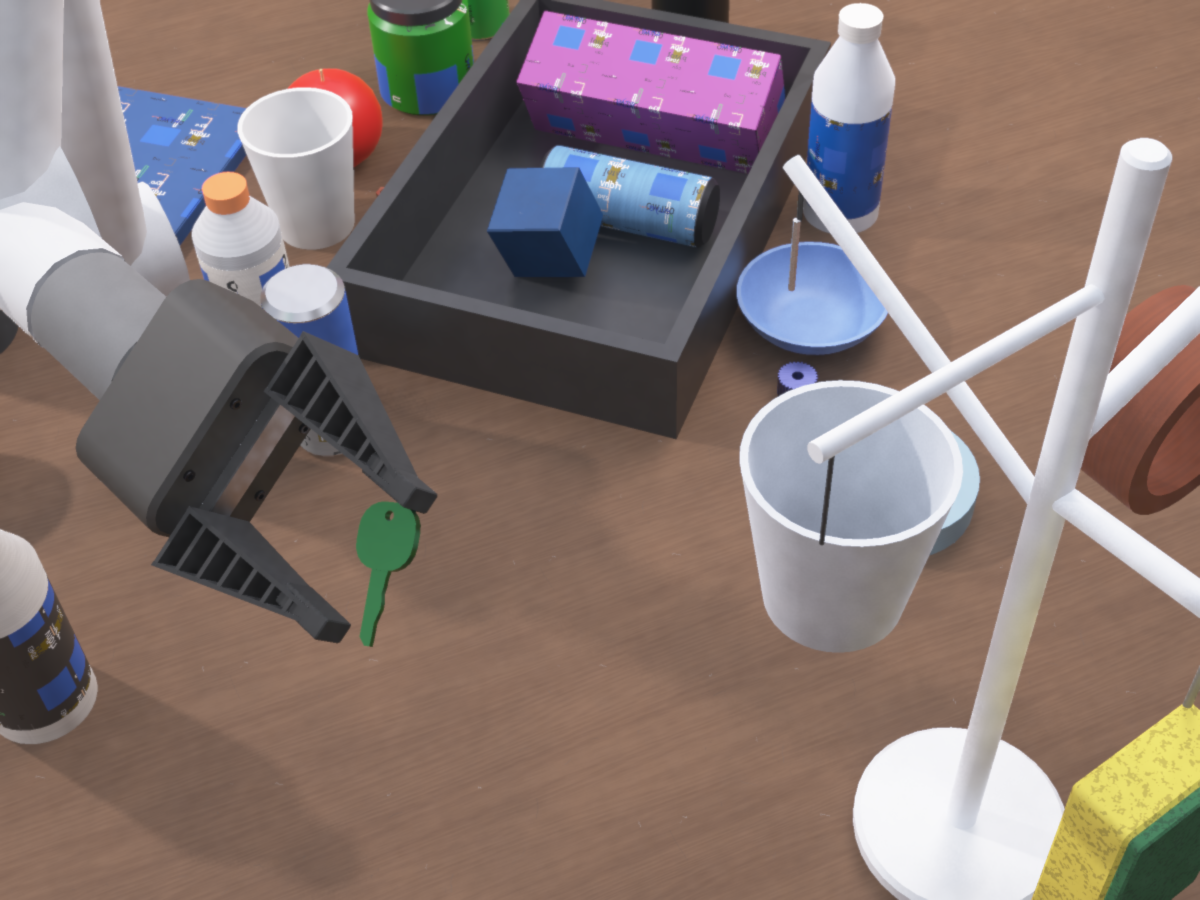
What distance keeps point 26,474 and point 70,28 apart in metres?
0.431

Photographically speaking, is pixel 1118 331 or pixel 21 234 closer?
pixel 1118 331

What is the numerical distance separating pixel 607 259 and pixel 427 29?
25.1cm

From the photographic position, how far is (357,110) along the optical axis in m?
1.245

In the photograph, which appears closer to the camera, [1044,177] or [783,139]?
[783,139]

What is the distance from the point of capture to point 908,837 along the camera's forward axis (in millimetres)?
867

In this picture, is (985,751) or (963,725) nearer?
(985,751)

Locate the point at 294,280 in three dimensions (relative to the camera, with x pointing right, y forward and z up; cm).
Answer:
(-19.4, 100.6, 10.7)

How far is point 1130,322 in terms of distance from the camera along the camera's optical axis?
72.3 centimetres

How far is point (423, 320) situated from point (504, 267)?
13.3 centimetres

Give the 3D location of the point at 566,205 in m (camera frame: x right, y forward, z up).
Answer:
(-0.024, 1.138, 0.175)

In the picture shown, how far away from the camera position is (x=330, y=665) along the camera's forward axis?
971mm

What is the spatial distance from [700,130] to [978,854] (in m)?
0.610

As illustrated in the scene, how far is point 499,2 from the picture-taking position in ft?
4.555

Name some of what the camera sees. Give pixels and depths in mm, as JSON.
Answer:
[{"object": "key", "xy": [384, 555], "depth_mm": 597}, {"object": "box", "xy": [651, 91], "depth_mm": 1229}]

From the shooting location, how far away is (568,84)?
124.4 cm

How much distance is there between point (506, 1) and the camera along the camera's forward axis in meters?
1.399

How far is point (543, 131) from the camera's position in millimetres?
1316
